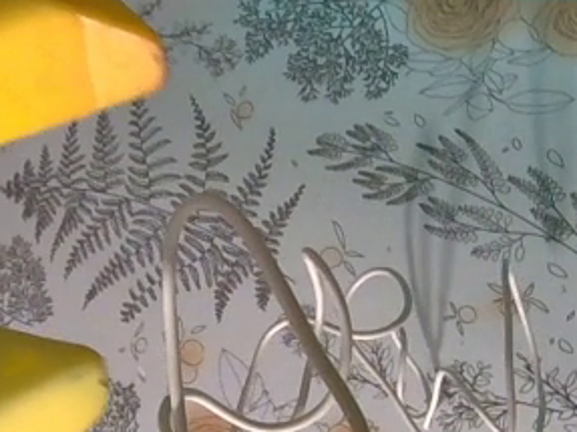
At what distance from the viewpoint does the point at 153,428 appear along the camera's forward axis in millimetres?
306

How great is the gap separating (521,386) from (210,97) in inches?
6.52

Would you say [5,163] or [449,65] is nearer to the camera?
[449,65]

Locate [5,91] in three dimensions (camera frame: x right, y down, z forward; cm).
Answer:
(-7.5, -3.3, 20.1)

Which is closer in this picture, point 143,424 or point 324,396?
point 324,396

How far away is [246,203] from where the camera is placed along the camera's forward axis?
312 millimetres

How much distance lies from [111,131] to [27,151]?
0.051m

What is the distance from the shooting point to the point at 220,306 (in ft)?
1.003

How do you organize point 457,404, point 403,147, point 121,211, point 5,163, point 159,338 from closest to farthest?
point 457,404 < point 403,147 < point 159,338 < point 121,211 < point 5,163

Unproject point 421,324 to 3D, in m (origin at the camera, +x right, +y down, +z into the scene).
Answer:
(0.044, 0.037, 0.273)

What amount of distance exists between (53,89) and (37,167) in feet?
0.564

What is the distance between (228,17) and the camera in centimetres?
33.6

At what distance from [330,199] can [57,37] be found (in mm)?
134

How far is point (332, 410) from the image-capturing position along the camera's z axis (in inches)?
10.94

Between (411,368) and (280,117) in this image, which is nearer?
(411,368)

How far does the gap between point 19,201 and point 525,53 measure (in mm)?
229

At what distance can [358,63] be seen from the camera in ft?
1.004

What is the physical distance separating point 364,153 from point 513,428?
107 mm

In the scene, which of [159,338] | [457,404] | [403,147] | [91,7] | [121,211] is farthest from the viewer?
[121,211]

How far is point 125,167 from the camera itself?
1.118 ft

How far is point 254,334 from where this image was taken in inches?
11.69

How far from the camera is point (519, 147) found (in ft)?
0.898

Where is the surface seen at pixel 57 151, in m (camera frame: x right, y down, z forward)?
(-0.109, -0.030, 0.360)
